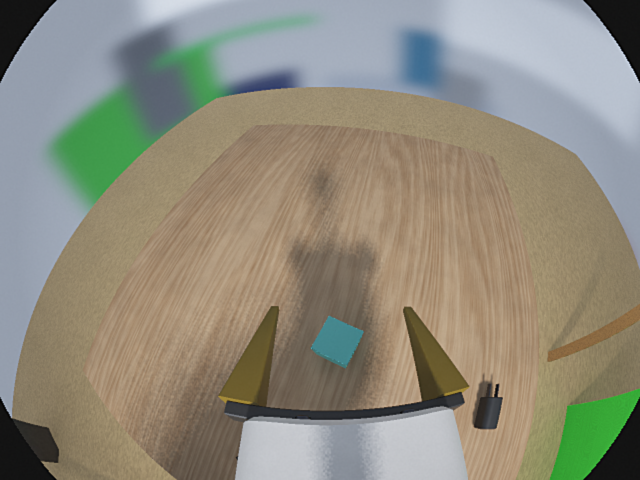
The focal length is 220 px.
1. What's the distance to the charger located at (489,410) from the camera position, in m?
That's 0.132 m.
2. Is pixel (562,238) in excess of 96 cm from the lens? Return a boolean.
True
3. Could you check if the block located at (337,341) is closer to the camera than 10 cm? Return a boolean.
False
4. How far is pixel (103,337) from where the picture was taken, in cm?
I'd estimate 23.2 cm.
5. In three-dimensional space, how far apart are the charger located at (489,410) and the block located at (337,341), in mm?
That's roughly 189 mm.
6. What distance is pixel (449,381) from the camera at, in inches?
Around 2.6 in.
